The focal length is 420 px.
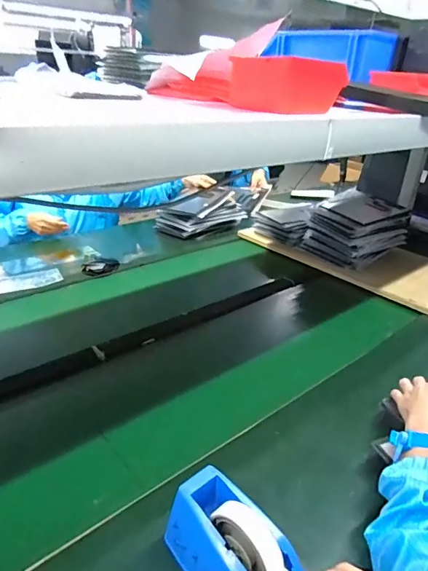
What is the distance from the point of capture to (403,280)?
45.72 inches

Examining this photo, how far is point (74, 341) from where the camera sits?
2.928ft

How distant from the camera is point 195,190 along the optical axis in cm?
171.6

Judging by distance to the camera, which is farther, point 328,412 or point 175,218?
point 175,218

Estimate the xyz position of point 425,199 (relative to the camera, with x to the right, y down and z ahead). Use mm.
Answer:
(793, -321, 1568)

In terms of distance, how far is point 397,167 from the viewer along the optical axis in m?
1.664

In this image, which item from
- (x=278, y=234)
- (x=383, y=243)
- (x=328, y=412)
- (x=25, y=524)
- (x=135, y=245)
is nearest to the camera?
(x=25, y=524)

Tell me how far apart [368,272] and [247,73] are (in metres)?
0.823

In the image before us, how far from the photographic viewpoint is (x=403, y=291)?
43.34 inches

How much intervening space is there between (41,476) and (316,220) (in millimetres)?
1000

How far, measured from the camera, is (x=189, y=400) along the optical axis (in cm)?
72.6

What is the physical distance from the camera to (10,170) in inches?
11.75

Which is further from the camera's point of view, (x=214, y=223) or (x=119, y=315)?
(x=214, y=223)

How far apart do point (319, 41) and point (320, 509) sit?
1028mm

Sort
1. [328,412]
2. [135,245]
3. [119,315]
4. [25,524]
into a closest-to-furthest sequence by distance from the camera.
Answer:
1. [25,524]
2. [328,412]
3. [119,315]
4. [135,245]

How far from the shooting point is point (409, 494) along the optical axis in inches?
18.06

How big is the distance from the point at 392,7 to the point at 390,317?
1.259 m

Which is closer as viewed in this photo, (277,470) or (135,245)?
(277,470)

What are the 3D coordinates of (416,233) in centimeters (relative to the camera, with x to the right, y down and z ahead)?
(78.5, -20.2, 161.9)

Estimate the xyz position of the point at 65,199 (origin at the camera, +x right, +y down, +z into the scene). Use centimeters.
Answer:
(-56.7, -32.6, 159.3)

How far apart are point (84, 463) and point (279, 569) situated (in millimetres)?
320

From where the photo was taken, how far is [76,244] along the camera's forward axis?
153.6 centimetres

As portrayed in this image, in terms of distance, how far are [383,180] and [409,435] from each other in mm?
1409
